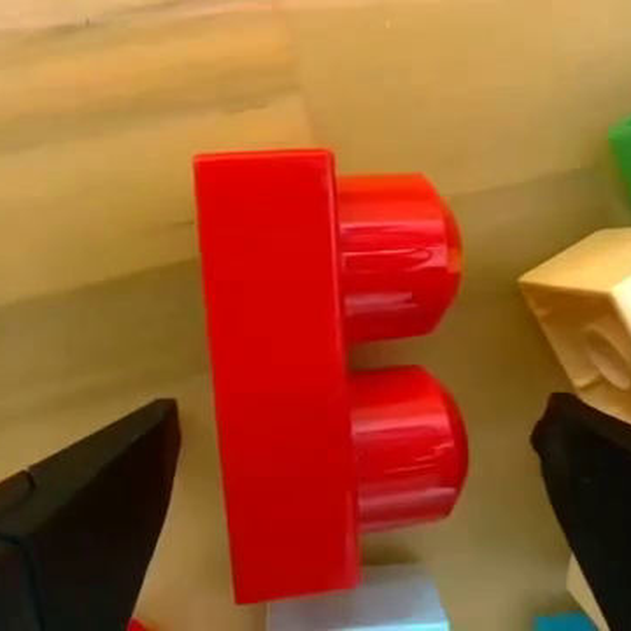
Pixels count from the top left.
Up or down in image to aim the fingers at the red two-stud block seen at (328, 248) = up
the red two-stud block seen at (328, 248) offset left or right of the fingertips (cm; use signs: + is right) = -0.7
